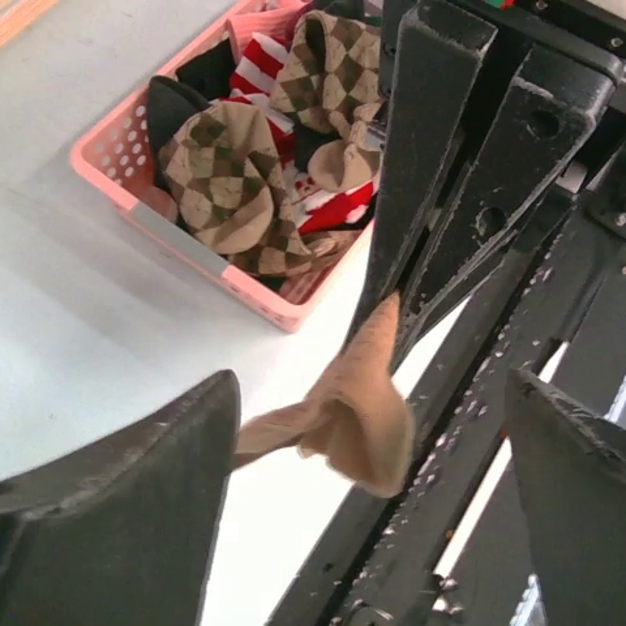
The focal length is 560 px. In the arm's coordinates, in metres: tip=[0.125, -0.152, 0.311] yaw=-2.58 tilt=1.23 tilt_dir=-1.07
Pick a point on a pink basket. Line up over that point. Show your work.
Pink basket: pixel (111, 153)
Where the gripper would land: (369, 384)
Offset right in the image ≈ -0.161 m
Offset up in the image ≈ 0.229 m
Image right, in the arm's axes = (cos(yaw), sin(yaw)) = (cos(-2.58), sin(-2.58)) = (-0.846, -0.533)
Image up, in the arm's axes = (-sin(yaw), cos(yaw)) = (0.533, -0.846)
Move = offset right · image right + offset up · image up = -0.161 · (-0.846, -0.533) + 0.229 · (0.533, -0.846) = (0.258, -0.108) m
Goal = tip + move = (0.125, -0.152) + (0.258, -0.108) = (0.383, -0.260) m
Distance to move = √(0.258² + (-0.108)²) = 0.280 m
Already lined up (within 0.02 m)? 0.280 ≥ 0.02, so no
